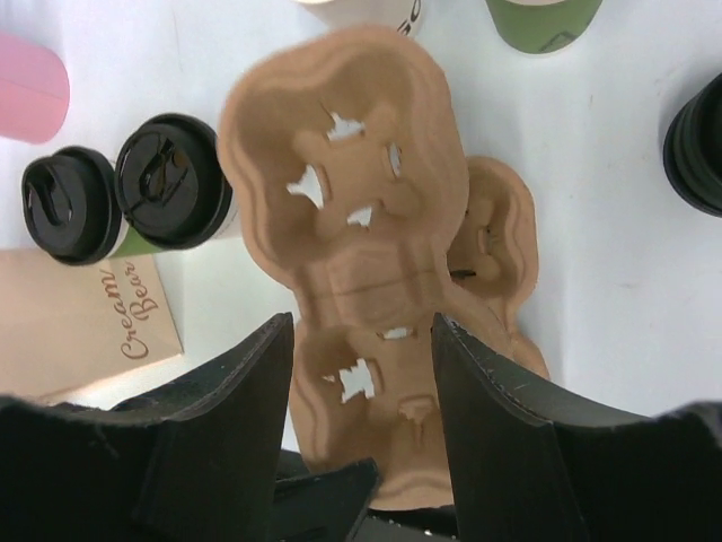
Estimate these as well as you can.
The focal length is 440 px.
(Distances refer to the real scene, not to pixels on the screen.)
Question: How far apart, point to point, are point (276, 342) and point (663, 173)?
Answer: 28.4 centimetres

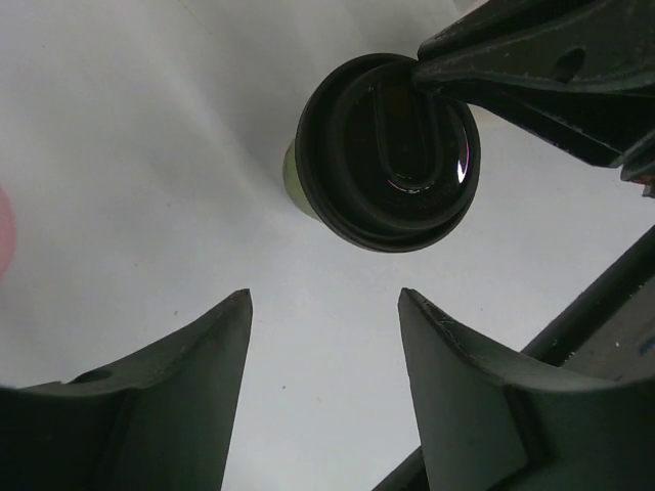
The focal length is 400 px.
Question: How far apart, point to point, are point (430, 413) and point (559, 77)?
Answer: 9.4 centimetres

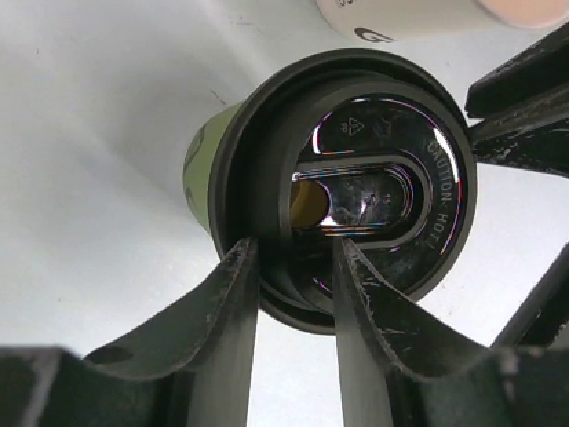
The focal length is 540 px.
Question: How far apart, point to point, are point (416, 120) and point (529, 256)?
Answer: 24.4 centimetres

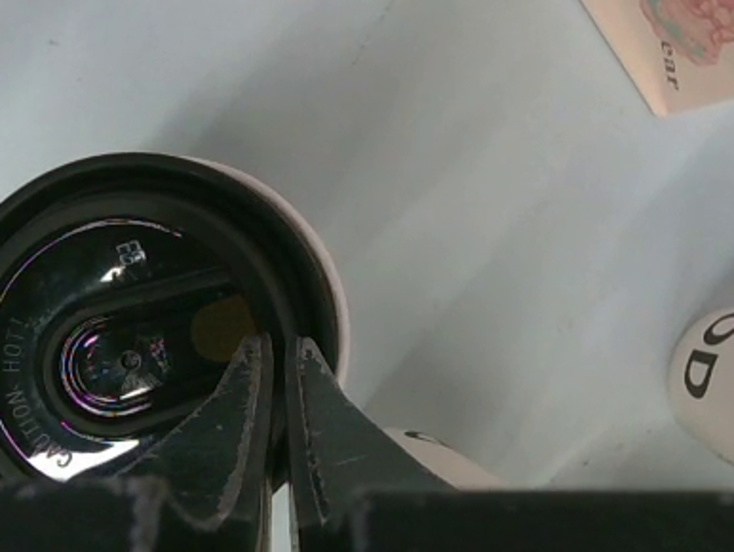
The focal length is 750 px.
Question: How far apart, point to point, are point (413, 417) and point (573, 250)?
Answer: 9.2 centimetres

